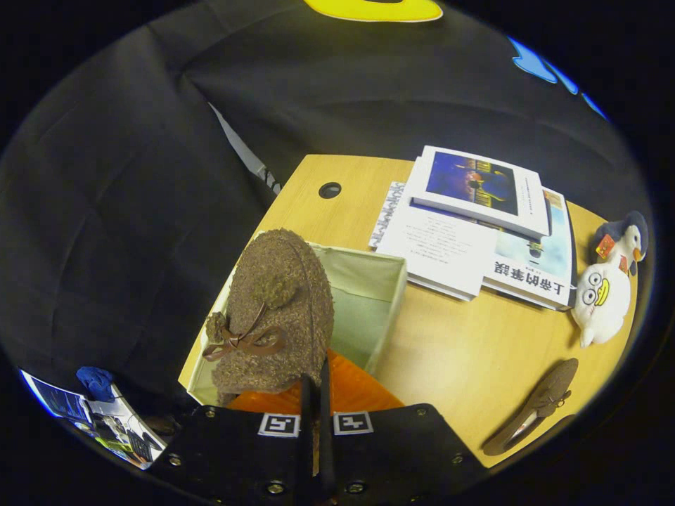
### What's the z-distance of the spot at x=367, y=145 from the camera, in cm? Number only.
56.9

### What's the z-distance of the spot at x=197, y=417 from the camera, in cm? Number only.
4.9

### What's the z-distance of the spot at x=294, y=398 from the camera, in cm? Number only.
8.2

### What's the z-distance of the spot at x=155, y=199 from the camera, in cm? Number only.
56.8

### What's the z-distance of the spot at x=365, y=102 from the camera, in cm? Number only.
43.9

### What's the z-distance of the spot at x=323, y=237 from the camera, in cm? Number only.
48.1

